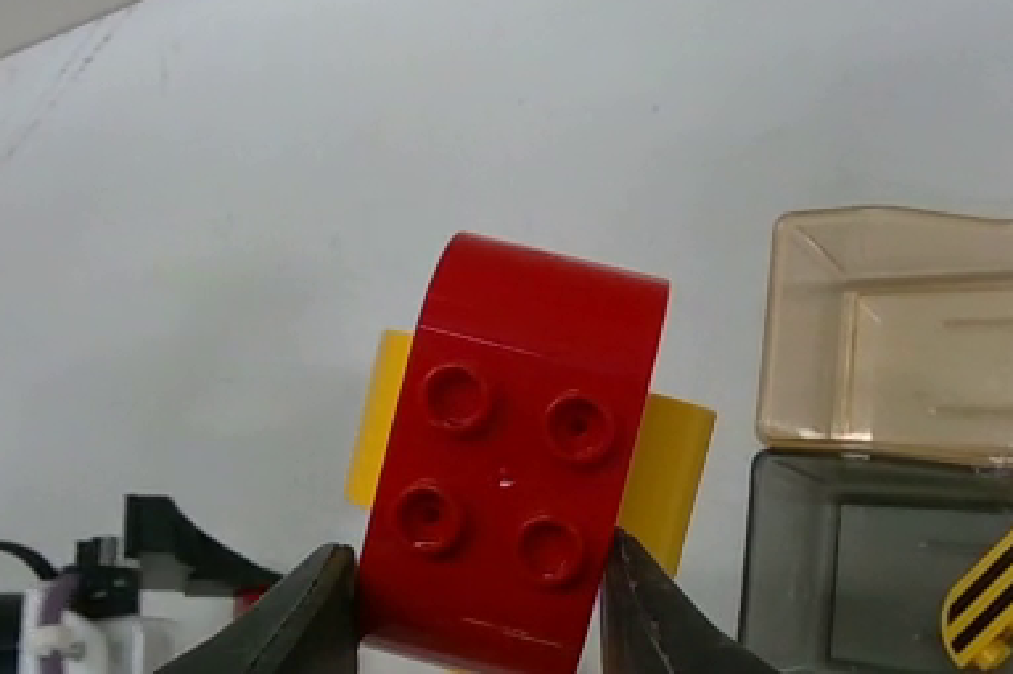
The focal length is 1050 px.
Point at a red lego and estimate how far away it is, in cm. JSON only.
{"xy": [522, 400], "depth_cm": 13.6}
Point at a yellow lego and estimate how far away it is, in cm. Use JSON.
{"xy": [998, 603], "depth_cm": 32.4}
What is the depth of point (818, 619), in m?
0.38
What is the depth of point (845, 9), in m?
0.42
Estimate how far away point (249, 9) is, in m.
0.64
